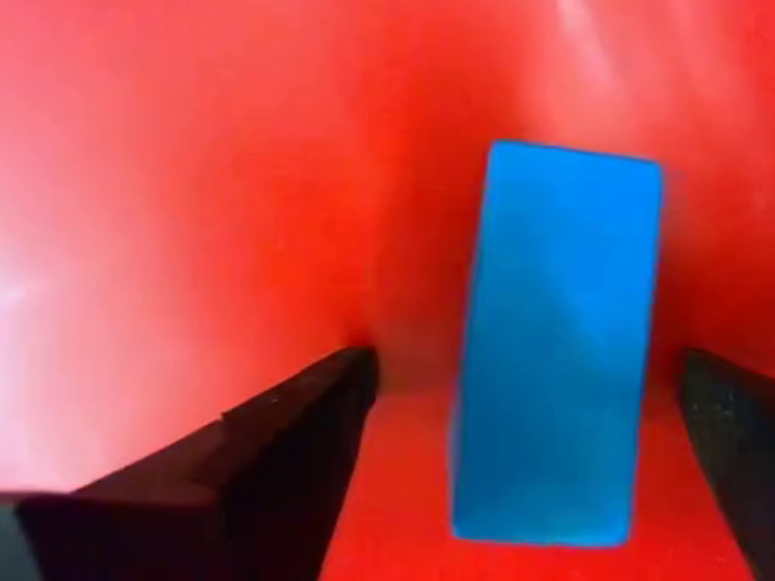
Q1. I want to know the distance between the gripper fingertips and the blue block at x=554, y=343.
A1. approximately 25mm

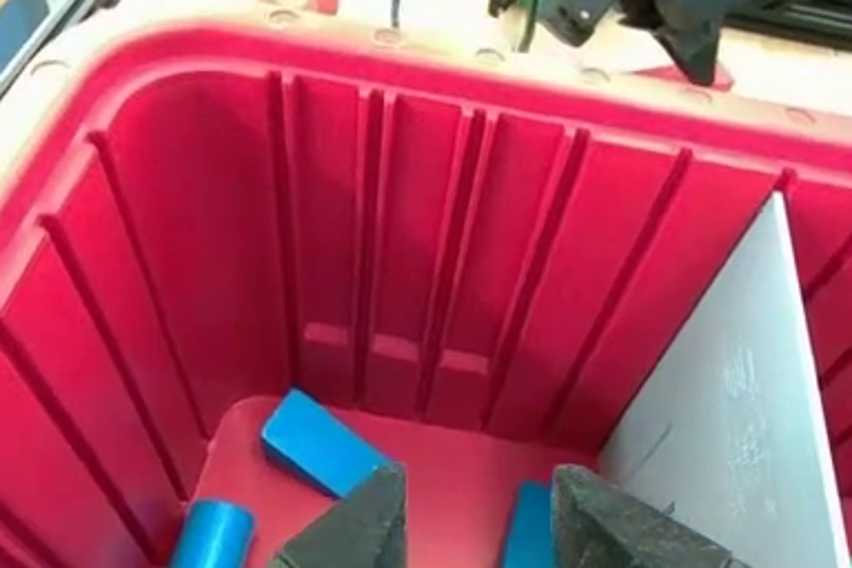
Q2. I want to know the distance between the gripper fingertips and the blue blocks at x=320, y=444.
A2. approximately 250mm

